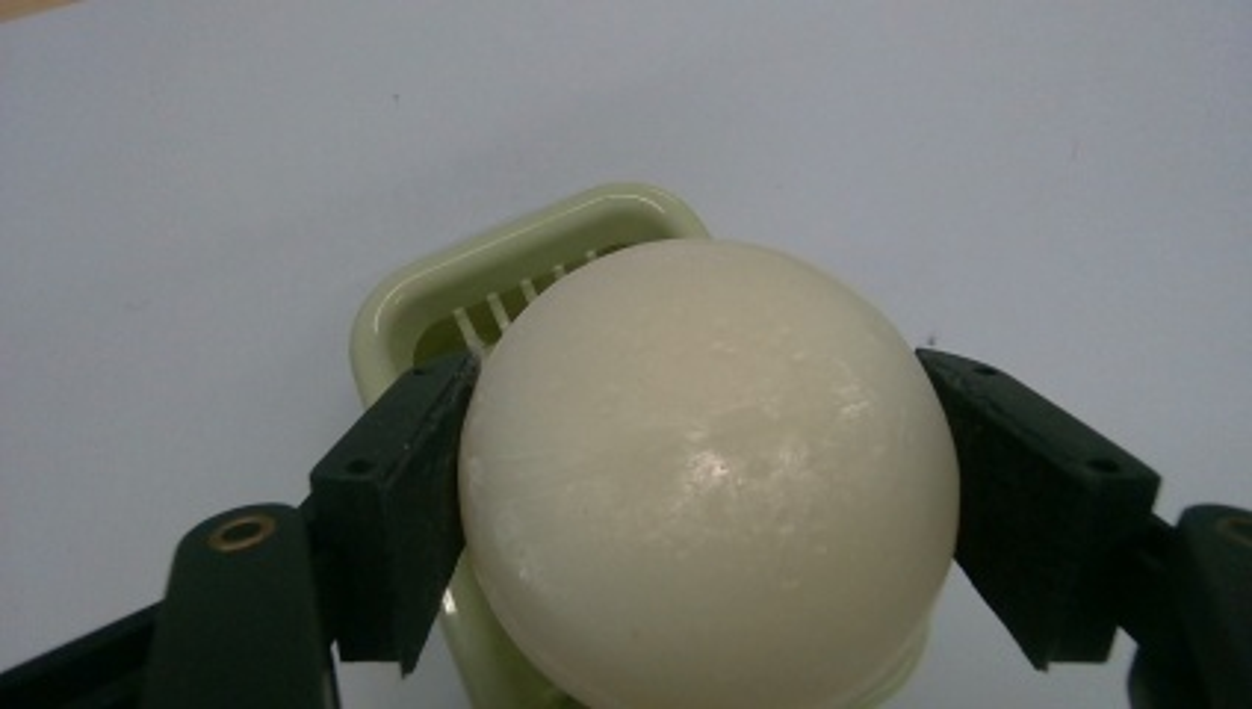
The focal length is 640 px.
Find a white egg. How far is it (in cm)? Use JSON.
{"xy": [710, 459], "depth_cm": 7.1}
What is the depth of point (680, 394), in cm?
7.5
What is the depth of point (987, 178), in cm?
19.2
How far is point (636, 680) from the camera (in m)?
0.07
